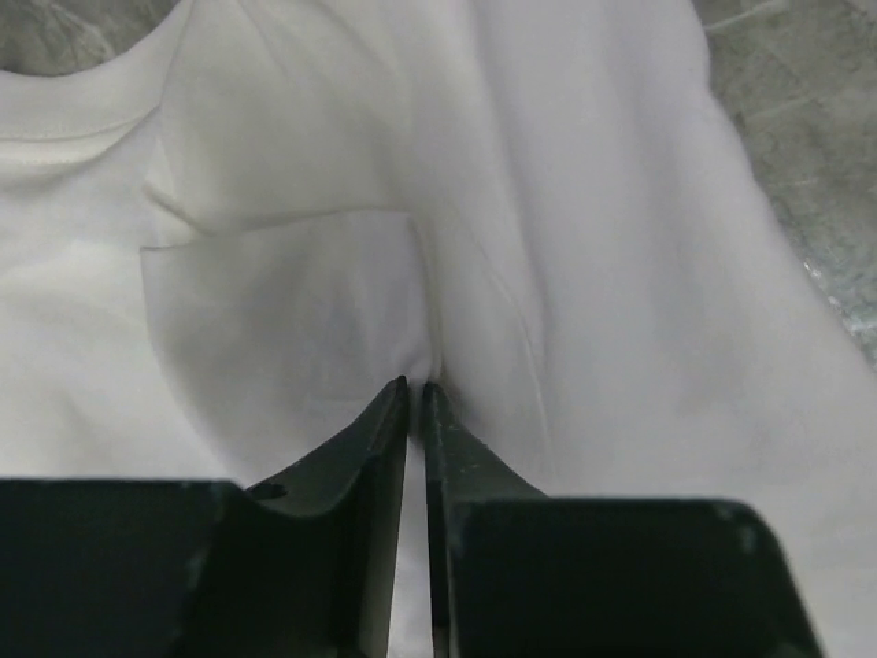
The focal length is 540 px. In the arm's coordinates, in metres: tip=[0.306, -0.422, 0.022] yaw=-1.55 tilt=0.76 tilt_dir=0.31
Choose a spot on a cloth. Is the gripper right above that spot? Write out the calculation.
Cloth: pixel (585, 263)
Going straight down, the gripper lands at: (421, 391)
Offset right in the picture ~ 0.044 m
Offset up in the picture ~ 0.037 m
Picture right, in the arm's axes = (cos(yaw), sin(yaw)) = (cos(-1.55), sin(-1.55)) = (0.021, -1.000)
Picture up, in the arm's axes = (-sin(yaw), cos(yaw)) = (1.000, 0.021)
Move = offset right * picture right + offset up * picture up = 0.044 * (0.021, -1.000) + 0.037 * (1.000, 0.021) = (0.038, -0.043) m
New position = tip + move = (0.306, -0.422) + (0.038, -0.043) = (0.344, -0.465) m
Length of the move = sqrt(0.038**2 + (-0.043)**2) = 0.057 m
Lined up (within 0.02 m)? 0.057 >= 0.02, so no
